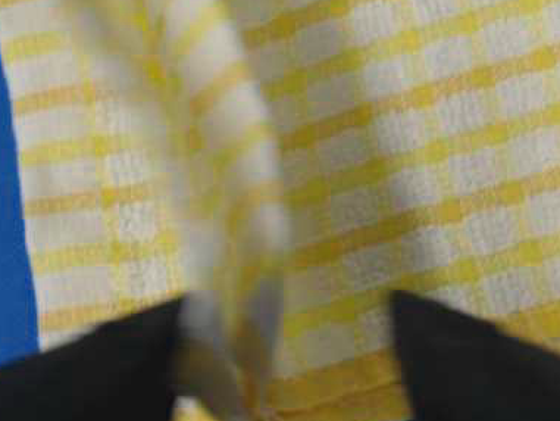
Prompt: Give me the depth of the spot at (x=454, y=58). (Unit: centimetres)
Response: About 20.2 centimetres.

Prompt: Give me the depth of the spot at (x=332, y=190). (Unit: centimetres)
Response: About 20.0 centimetres.

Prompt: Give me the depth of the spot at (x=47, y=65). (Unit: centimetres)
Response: About 21.7 centimetres.

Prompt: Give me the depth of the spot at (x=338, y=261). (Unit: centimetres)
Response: About 19.6 centimetres.

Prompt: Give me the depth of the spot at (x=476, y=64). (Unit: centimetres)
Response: About 20.1 centimetres.

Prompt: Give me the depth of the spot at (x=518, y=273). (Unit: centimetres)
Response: About 18.9 centimetres.

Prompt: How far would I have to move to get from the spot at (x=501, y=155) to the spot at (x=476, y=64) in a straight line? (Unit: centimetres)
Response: About 2.0 centimetres.

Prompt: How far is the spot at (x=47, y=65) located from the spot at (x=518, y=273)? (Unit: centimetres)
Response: About 11.2 centimetres.

